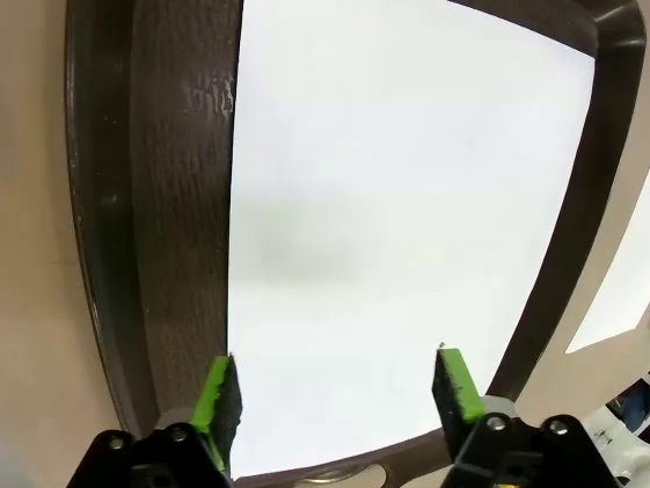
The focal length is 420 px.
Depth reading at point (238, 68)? roughly 0.138 metres
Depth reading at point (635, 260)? roughly 0.359 metres
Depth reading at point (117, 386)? roughly 0.161 metres
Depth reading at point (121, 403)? roughly 0.166 metres
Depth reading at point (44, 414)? roughly 0.180 metres
